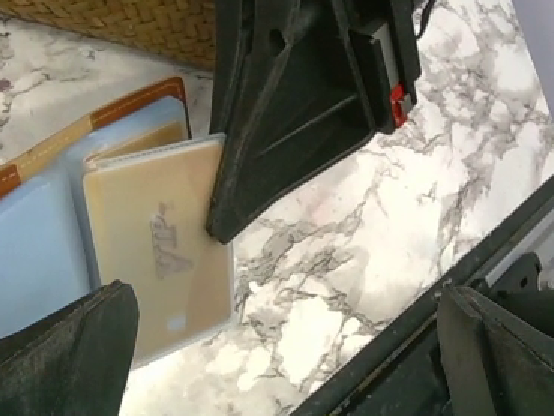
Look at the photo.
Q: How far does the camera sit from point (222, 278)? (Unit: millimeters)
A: 254 millimeters
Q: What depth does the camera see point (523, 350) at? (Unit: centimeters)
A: 9.5 centimeters
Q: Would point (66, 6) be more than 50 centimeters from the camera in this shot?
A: no
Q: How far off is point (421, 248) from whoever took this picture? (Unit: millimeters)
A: 437 millimeters
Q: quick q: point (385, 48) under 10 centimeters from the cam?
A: no
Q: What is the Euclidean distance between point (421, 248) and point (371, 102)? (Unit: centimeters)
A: 22.4 centimeters
